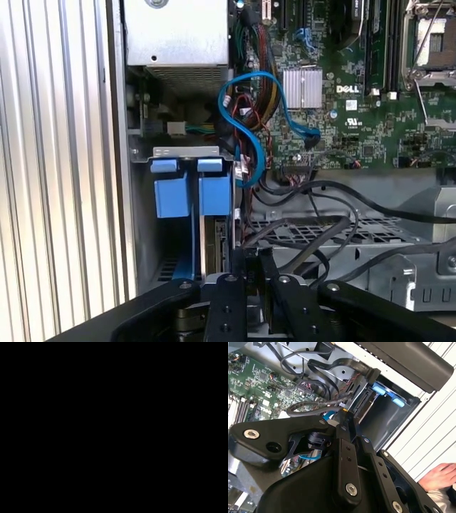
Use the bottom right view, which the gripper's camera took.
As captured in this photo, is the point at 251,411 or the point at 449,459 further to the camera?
the point at 449,459

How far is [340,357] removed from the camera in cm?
20.8

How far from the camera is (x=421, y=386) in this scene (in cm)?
16.0

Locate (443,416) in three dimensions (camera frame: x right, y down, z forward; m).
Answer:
(0.260, -0.027, 0.355)

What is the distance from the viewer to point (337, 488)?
6.3 centimetres

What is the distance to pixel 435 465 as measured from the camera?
434 mm

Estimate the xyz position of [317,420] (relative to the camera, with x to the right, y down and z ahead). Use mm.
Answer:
(-19, -5, 113)

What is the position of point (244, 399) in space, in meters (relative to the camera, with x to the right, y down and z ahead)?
(-0.208, -0.059, 0.299)

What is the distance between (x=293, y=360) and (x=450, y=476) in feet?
2.192

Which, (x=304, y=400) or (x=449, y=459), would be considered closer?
(x=304, y=400)

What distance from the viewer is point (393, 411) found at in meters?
0.224

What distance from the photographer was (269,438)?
0.073 meters

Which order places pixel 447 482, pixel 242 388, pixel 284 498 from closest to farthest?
pixel 284 498
pixel 242 388
pixel 447 482

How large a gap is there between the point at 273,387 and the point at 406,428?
341 millimetres

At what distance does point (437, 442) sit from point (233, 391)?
1.737 ft

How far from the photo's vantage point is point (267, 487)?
61 millimetres

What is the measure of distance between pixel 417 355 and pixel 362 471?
135mm

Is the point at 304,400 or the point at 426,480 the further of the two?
the point at 426,480

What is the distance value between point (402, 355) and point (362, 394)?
62mm

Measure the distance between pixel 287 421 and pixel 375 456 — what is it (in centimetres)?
6.6

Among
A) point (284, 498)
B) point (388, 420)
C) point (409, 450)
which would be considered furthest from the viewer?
point (409, 450)

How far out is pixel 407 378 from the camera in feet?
0.514

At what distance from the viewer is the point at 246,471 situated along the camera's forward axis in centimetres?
6.3
